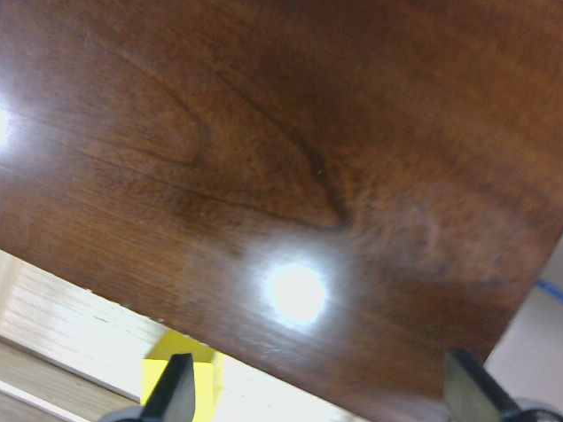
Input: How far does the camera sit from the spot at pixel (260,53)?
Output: Roughly 23 cm.
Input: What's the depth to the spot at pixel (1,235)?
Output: That's 24 cm.
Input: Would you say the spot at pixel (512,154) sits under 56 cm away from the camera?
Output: yes
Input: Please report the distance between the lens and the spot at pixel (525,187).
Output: Roughly 23 cm from the viewpoint.
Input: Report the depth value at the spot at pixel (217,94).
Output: Roughly 23 cm.
